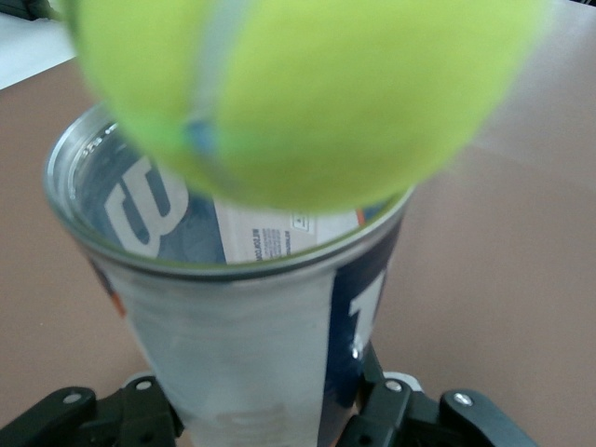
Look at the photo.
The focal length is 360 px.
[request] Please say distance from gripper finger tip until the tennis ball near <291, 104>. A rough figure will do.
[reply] approximately 5 inches
